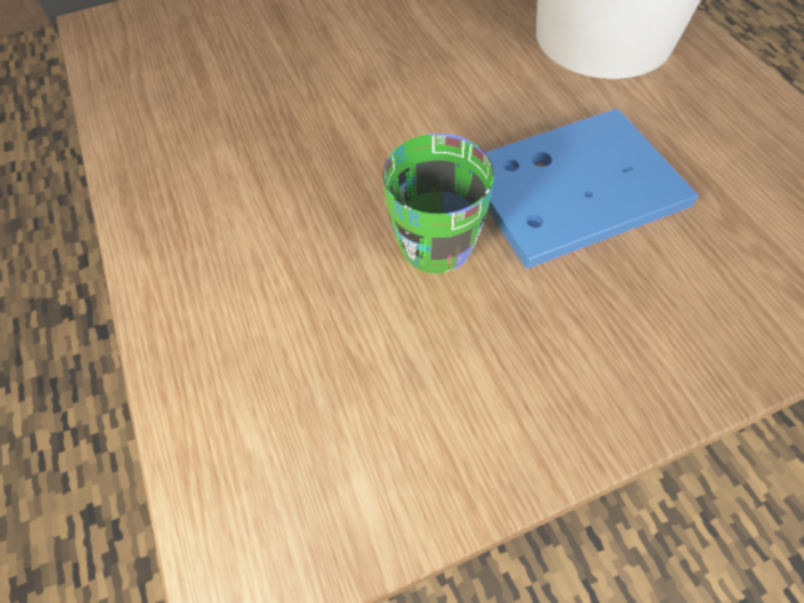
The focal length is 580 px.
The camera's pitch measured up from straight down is 32°.
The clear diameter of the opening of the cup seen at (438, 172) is 3 in.
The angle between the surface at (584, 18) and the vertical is 5°.
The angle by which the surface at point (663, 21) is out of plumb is 5°.
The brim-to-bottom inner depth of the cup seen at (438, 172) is 3 in.
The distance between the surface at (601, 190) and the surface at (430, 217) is 7 in.
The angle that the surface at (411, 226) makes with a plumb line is 3°.
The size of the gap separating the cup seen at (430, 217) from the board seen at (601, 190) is 1 in.
